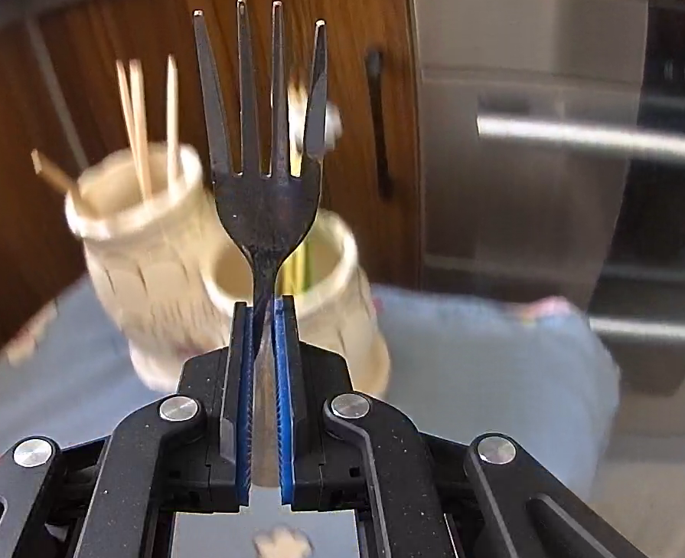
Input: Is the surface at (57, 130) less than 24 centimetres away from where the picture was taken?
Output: No
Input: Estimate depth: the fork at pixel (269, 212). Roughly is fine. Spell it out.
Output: Thirteen centimetres
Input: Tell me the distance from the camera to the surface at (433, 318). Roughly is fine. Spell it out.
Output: Thirty-four centimetres
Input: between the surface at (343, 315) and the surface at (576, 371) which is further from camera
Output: The surface at (576, 371)
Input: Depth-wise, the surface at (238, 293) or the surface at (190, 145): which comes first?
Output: The surface at (238, 293)
